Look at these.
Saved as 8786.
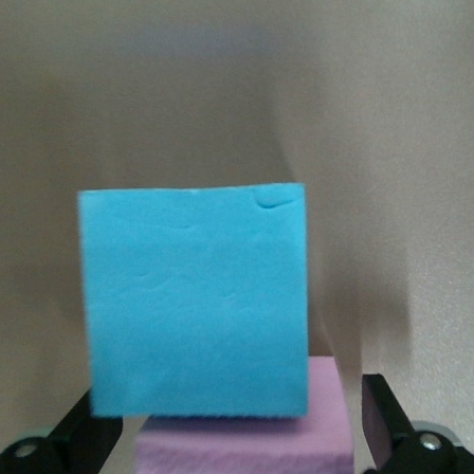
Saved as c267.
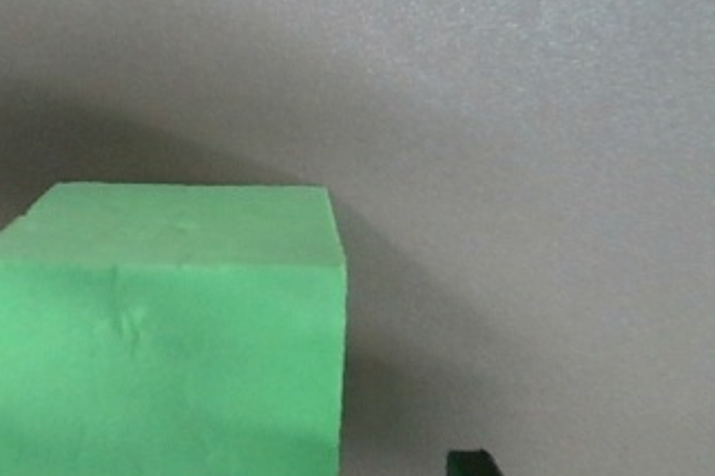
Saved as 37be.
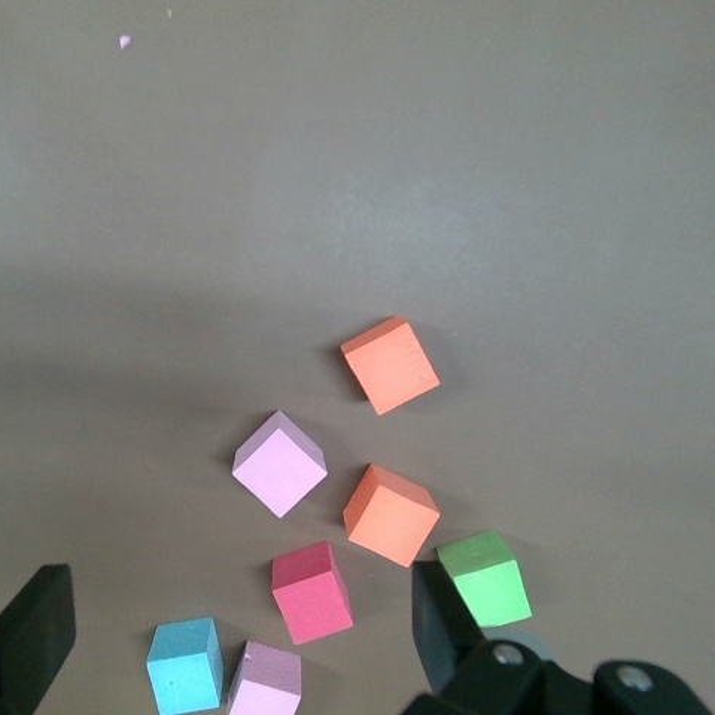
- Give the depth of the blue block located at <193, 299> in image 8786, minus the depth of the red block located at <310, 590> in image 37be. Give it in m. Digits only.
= -0.42
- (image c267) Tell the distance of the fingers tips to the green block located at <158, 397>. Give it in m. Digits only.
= 0.04
